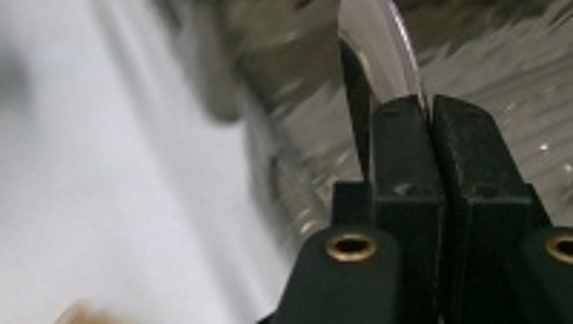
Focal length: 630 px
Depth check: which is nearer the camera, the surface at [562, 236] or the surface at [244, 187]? the surface at [562, 236]
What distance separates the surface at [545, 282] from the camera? 61 mm
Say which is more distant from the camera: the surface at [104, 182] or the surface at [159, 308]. the surface at [104, 182]
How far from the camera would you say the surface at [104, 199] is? 286 mm
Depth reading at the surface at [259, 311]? 250 mm
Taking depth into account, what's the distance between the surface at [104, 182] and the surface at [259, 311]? 95 mm
